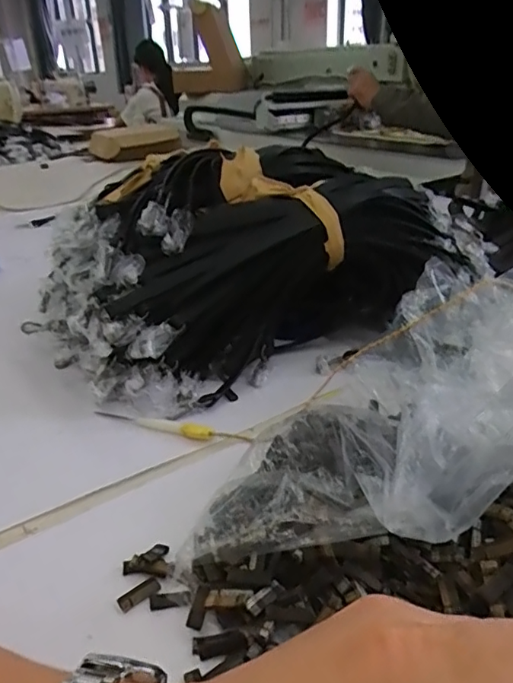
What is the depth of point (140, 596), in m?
0.35
